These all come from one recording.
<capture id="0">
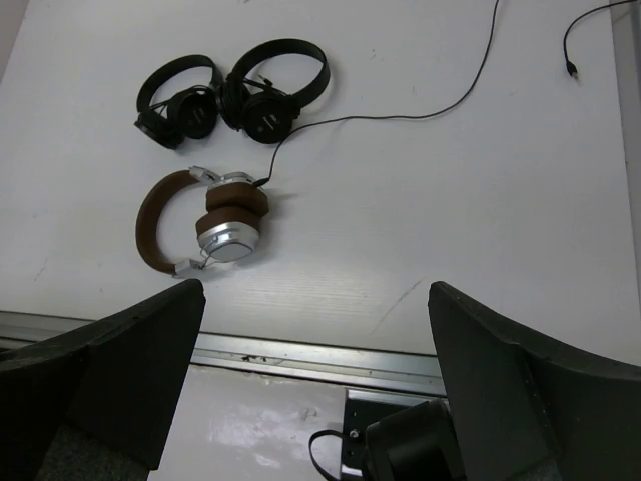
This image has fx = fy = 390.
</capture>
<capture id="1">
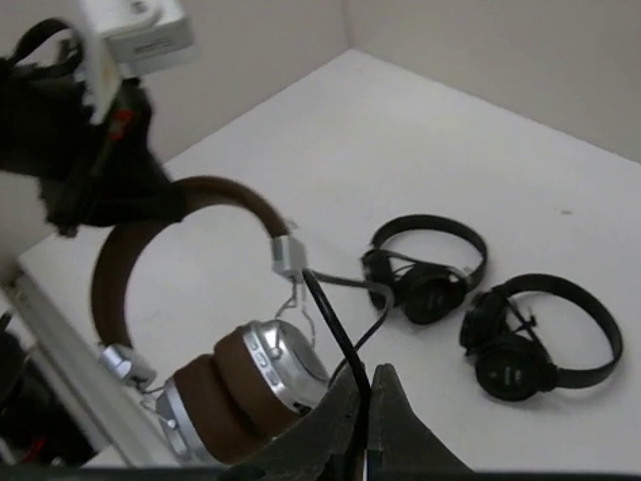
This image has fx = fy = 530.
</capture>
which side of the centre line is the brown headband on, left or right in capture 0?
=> left
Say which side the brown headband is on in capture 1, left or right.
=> left
